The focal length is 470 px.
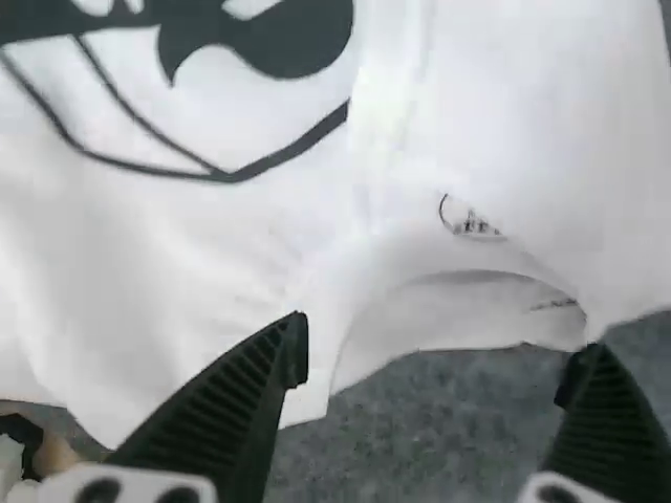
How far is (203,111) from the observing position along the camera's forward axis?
15.8 cm

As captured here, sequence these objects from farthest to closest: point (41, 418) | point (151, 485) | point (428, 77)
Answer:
point (41, 418)
point (428, 77)
point (151, 485)

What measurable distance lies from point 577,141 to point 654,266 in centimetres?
6.2

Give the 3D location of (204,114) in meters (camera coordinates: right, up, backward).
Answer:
(-0.042, 0.044, -0.158)

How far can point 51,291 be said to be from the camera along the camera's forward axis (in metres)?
0.179

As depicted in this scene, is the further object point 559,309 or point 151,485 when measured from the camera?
point 559,309

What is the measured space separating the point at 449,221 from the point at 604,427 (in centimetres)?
9.6

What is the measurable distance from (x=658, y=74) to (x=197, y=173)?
0.158 metres

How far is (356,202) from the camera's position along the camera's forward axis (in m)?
0.172

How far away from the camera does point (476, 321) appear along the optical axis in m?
0.192

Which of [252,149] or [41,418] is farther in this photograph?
[41,418]

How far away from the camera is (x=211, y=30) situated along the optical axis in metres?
0.148

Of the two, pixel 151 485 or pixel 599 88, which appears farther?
pixel 599 88

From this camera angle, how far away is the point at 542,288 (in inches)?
7.33

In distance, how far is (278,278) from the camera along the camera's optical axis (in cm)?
18.1

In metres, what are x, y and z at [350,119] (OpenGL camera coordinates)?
(0.007, 0.043, -0.161)

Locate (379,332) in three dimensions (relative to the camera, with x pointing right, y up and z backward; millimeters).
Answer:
(20, -34, -191)

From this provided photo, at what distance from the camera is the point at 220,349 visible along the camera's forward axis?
0.629 feet

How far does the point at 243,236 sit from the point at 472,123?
0.294 feet

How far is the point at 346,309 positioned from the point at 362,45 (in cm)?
9.4

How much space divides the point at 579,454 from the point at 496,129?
11.3 cm

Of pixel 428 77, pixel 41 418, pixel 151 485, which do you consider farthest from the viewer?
pixel 41 418

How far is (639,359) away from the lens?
0.670ft
